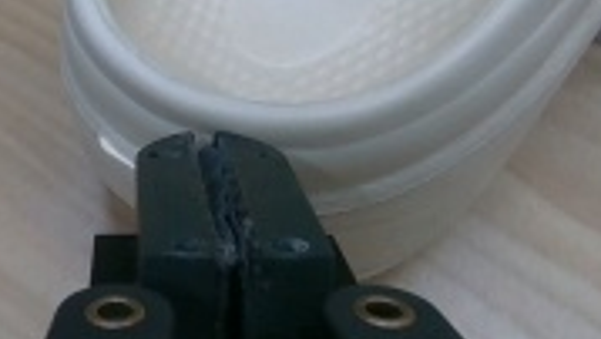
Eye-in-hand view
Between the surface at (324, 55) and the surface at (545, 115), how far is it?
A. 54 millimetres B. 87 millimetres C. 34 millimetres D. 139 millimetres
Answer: A
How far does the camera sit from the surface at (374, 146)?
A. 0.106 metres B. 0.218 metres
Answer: A
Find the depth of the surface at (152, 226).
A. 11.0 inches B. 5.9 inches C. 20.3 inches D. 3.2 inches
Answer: D
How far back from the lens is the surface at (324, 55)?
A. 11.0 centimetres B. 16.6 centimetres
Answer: B
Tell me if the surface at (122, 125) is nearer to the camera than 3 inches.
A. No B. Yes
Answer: A
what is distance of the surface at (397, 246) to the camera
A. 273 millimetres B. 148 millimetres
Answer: B
